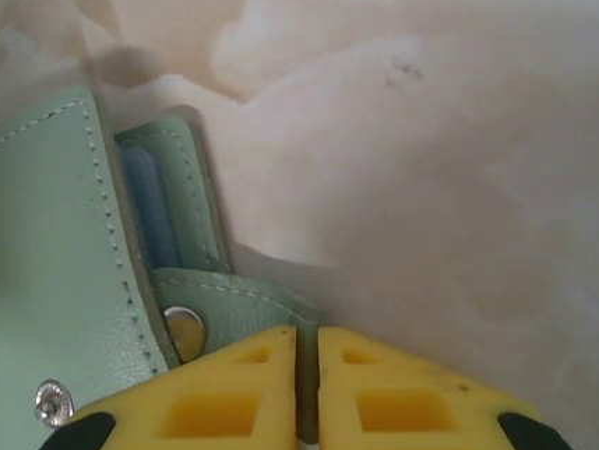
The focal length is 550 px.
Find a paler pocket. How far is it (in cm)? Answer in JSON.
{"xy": [187, 183], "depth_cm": 10.3}
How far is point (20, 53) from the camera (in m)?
0.120
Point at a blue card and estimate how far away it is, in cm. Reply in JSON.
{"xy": [144, 204], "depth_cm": 10.3}
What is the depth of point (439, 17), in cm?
8.8
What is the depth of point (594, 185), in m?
0.081
